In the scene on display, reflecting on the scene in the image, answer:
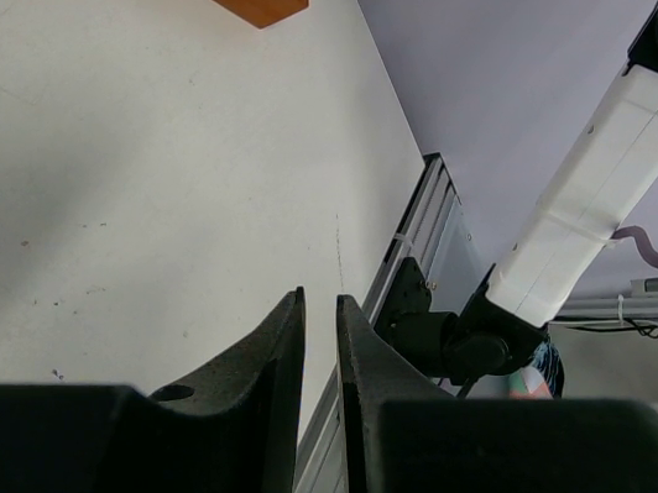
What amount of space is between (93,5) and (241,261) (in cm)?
17.5

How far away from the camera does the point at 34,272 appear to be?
228mm

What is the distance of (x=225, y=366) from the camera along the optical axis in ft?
0.290

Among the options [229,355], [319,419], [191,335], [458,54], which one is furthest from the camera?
[458,54]

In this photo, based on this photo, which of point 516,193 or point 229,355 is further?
point 516,193

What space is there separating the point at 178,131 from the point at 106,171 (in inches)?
2.30

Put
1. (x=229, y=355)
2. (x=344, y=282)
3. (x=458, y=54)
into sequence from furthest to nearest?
1. (x=458, y=54)
2. (x=344, y=282)
3. (x=229, y=355)

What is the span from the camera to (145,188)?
0.281 meters

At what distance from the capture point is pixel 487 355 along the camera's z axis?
38.7 centimetres

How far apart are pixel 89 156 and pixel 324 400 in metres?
0.257

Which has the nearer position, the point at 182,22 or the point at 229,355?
the point at 229,355

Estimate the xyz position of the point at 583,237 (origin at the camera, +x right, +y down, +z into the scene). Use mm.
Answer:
(179, -6, 336)

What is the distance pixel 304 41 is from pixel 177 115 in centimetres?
17.6

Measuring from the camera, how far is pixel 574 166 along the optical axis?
322mm

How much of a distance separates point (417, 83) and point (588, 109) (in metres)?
0.199

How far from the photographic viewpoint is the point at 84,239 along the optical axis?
249mm

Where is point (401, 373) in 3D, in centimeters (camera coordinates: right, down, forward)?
(1.3, 2.2, 8.5)

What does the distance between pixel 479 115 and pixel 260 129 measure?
0.339 m

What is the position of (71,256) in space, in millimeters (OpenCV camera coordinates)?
(-128, 5, 242)

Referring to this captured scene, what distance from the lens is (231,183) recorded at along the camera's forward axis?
13.35 inches

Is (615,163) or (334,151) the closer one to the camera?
(615,163)

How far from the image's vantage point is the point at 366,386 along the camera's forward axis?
7.7cm

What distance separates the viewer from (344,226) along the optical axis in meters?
0.452
